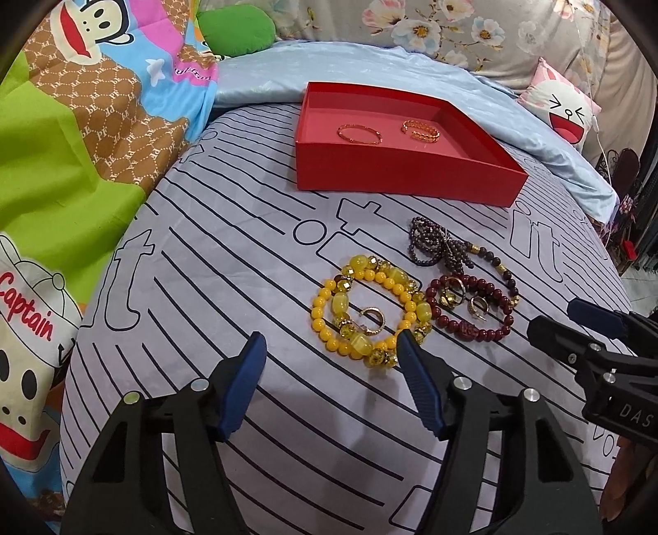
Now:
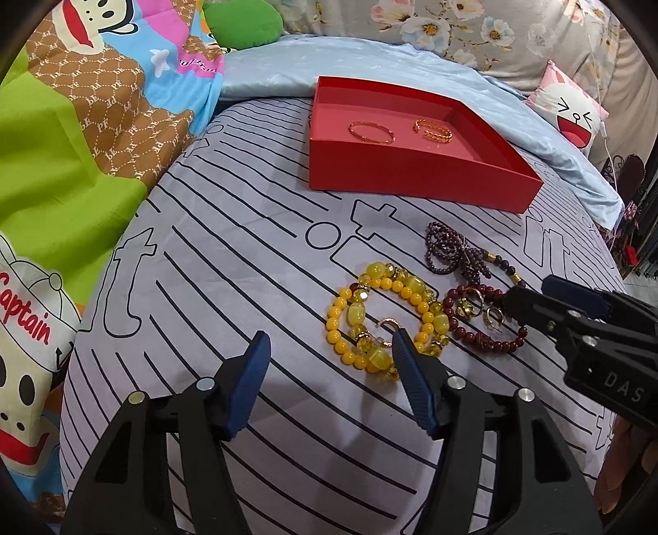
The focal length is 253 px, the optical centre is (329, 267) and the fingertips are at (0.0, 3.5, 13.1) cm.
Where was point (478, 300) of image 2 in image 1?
[461, 289]
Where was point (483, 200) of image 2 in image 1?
[469, 195]
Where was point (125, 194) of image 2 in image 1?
[125, 198]
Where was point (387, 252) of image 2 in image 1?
[370, 246]
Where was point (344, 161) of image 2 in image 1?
[329, 162]
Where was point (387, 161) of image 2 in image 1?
[374, 161]
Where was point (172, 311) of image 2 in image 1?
[170, 305]
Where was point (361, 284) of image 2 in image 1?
[344, 276]
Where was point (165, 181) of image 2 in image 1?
[162, 186]
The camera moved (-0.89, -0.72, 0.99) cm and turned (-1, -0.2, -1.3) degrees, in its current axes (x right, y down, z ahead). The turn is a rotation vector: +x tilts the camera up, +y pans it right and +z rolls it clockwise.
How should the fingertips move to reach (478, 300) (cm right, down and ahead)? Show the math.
In image 1: (461, 289)
Lens distortion: too large to triangulate
Estimated depth ≈ 15.7 cm
Right of the camera ≈ 10.7 cm
Down from the camera ≈ 2.3 cm
Offset = (right, down, depth) - fingertips = (10.7, 2.3, 15.7) - (0.0, 3.5, 13.1) = (10.7, -1.2, 2.6) cm
Between the fingers? no
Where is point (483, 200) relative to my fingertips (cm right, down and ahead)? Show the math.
In image 1: (469, 195)
Lens distortion: too large to triangulate
Estimated depth ≈ 21.0 cm
Right of the camera ≈ 15.3 cm
Down from the camera ≈ -6.6 cm
Offset = (right, down, depth) - fingertips = (15.3, -6.6, 21.0) - (0.0, 3.5, 13.1) = (15.3, -10.1, 7.9) cm
Between the fingers? no
